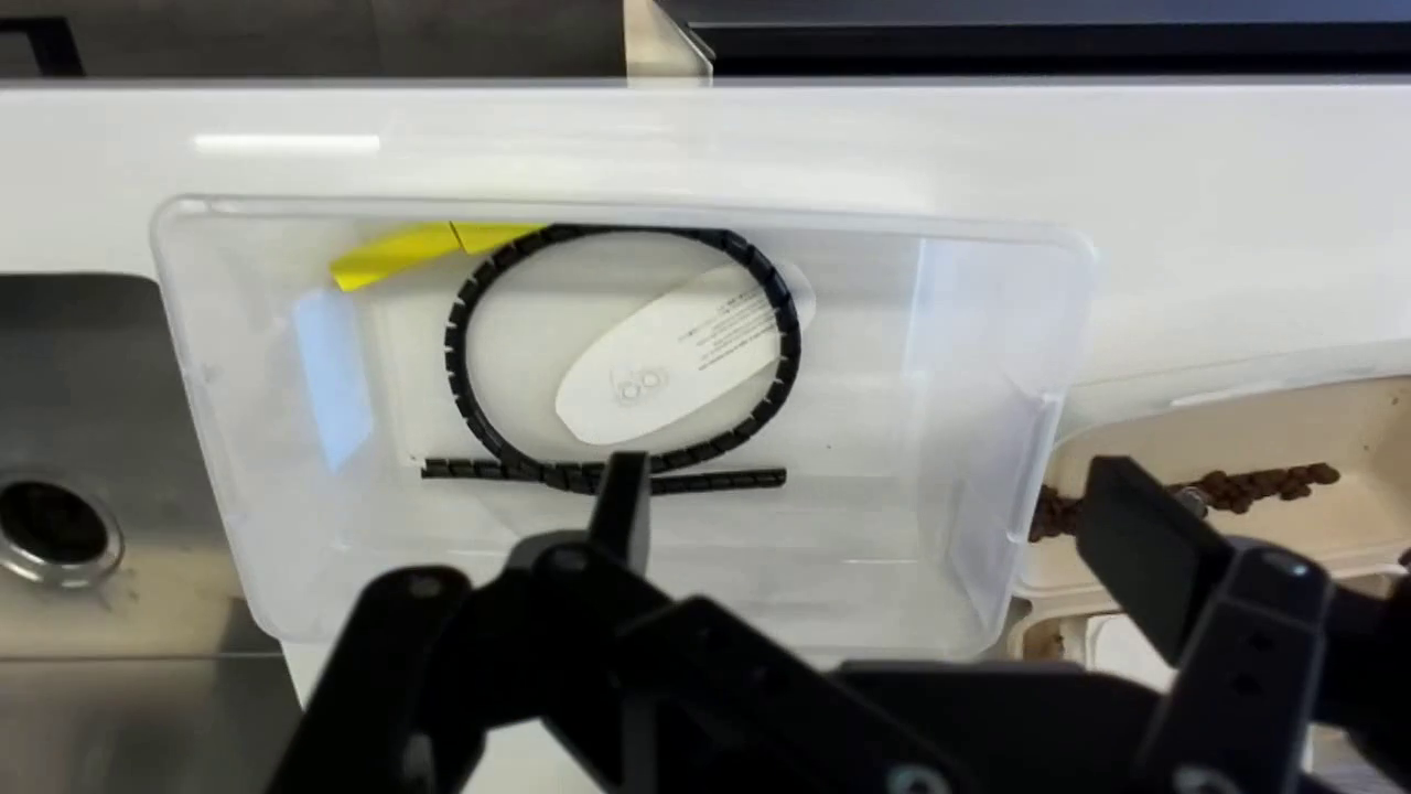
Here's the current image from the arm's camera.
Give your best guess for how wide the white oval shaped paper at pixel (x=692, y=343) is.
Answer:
6.0 cm
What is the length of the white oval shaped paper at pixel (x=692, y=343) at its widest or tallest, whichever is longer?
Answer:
Maybe 12.6 cm.
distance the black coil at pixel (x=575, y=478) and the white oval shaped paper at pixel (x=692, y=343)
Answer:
Just about 9.9 cm.
